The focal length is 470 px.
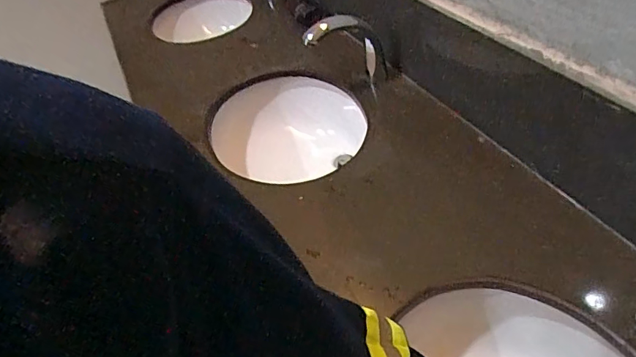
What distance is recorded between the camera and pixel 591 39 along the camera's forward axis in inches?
24.86

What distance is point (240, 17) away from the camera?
163.4 centimetres

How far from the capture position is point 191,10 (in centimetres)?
172.0

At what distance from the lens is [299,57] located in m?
1.551

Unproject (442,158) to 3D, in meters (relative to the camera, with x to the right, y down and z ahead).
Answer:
(0.243, -0.040, 0.895)

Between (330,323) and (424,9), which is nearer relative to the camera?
(330,323)

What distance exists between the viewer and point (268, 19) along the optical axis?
1.566 meters

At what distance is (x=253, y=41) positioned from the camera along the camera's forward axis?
1.633m

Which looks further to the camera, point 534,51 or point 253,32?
point 253,32

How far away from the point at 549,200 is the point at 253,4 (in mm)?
1199

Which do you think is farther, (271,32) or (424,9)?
(271,32)

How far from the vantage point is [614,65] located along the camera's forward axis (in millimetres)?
592

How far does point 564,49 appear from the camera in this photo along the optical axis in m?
0.664

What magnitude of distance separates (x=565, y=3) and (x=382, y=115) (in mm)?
493

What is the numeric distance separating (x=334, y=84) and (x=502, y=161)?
1.522ft

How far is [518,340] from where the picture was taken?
698 mm

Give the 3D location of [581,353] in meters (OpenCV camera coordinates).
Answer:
(0.383, 0.253, 0.654)

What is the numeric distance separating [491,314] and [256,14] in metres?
1.260

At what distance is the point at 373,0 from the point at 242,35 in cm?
71.9

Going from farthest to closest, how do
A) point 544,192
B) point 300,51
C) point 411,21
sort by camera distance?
1. point 300,51
2. point 411,21
3. point 544,192

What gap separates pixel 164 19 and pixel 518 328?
1.598 metres

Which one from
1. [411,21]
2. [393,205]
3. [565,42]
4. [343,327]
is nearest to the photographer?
[343,327]

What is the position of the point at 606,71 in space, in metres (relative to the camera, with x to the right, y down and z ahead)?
(0.376, -0.139, 0.590)
